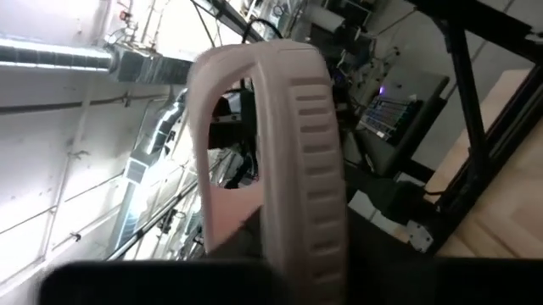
**Identify whichever of the spot at pixel (72, 163) and the spot at pixel (187, 224) lies farther from the camera.**
The spot at pixel (187, 224).

**From the camera, how far is the strap at pixel (310, 161) in centimeters?**
About 7 cm.

**Estimate the distance between the camera and the spot at pixel (185, 238). Measure in centimeters.**
About 451 cm.

**At what distance from the camera does the spot at pixel (375, 46) appear in centimeters?**
About 416 cm.

**Range to the spot at pixel (33, 171) in centimeters?**
About 223 cm.

**Report the depth value at the spot at pixel (436, 222). Measure in centimeters.**
About 56 cm.

**From this vantage point, how far off is the spot at pixel (79, 232) in centimeters?**
About 308 cm.

**Quick check: how far is the strap at pixel (310, 161) from the spot at pixel (72, 163) in centimeters?**
About 317 cm.

